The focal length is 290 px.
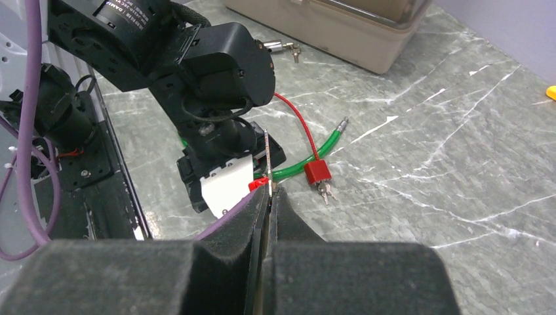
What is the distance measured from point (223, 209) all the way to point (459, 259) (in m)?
0.320

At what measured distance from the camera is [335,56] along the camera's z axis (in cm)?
54.8

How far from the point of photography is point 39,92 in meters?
0.363

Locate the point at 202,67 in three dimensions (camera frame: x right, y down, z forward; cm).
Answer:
(-6.3, -6.9, 22.3)

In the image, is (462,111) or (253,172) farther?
(462,111)

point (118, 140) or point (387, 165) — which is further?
point (118, 140)

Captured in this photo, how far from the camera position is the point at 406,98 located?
1.649 feet

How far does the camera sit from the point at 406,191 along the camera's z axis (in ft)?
1.378

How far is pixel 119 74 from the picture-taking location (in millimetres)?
226

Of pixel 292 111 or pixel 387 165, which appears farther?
pixel 292 111

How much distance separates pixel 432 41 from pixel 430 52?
31 millimetres

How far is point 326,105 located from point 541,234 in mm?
358

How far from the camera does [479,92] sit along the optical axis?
50.2cm

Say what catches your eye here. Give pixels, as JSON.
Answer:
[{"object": "key", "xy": [268, 157]}]

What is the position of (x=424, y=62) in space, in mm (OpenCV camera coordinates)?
(270, -180, 541)

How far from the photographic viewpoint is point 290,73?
540mm

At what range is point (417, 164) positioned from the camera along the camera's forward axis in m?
0.440

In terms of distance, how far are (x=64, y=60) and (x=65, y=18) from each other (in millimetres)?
503
